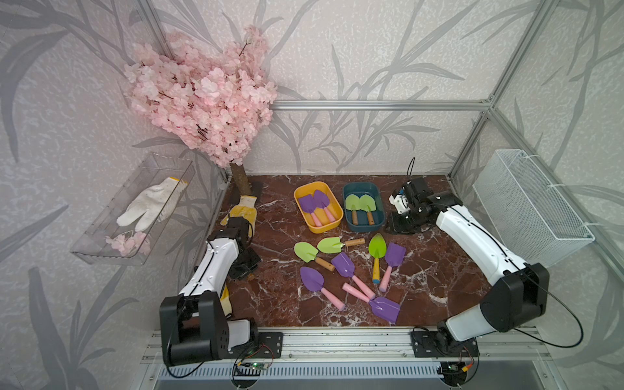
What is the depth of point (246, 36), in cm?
80.1
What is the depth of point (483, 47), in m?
0.827
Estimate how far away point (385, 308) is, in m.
0.821
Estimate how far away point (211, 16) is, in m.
0.753
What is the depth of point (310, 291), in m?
0.863
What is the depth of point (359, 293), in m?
0.838
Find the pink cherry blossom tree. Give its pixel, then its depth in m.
(219, 99), 0.686 m
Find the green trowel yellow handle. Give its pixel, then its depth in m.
(377, 246), 0.971 m
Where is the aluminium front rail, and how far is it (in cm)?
(302, 347), 76.0 cm
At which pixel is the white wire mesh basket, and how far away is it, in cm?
(535, 221), 63.7 cm
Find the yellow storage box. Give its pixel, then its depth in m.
(317, 207), 1.091 m
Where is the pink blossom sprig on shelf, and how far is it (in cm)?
(127, 243), 60.3 cm
